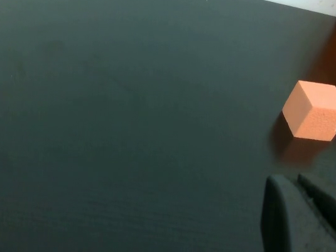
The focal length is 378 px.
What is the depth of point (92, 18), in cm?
42.9
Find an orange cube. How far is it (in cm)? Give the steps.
Pixel: (314, 110)
Endpoints: (311, 139), (319, 83)
Apparent span = sqrt((319 - 311)^2 + (139 - 83)^2) = 57 px
Real span: about 5.1 cm
Depth = focal length * real span / apparent span = 378 * 5.1 / 57 = 33.8 cm
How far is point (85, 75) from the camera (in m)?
0.347
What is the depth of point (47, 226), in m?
0.228
